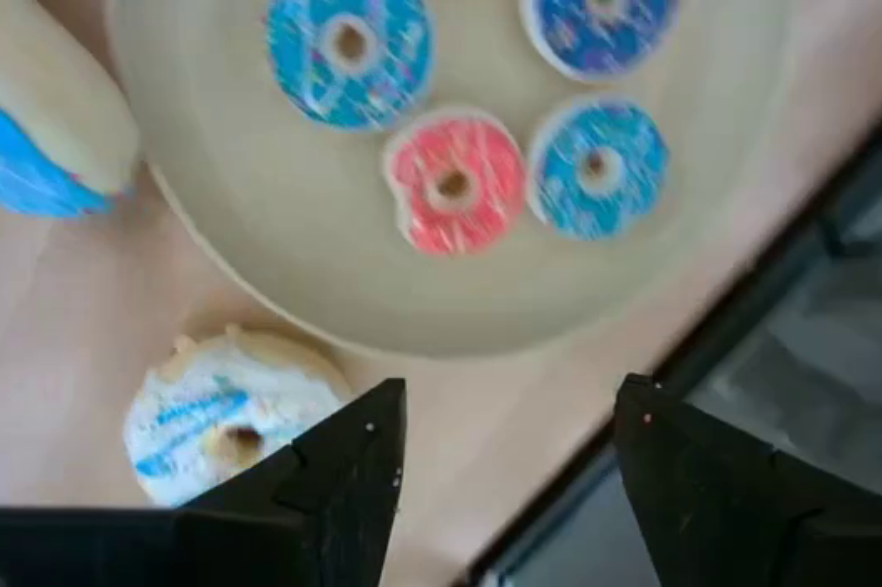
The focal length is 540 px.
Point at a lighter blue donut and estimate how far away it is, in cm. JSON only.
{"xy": [598, 164], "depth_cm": 17.9}
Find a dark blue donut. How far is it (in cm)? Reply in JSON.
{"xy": [603, 30], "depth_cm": 16.0}
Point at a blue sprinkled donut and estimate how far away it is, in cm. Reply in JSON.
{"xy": [348, 57], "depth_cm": 15.2}
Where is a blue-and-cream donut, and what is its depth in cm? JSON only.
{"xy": [7, 112], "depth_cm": 10.5}
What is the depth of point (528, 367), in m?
0.238
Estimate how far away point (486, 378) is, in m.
0.237
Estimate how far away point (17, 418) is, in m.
0.205
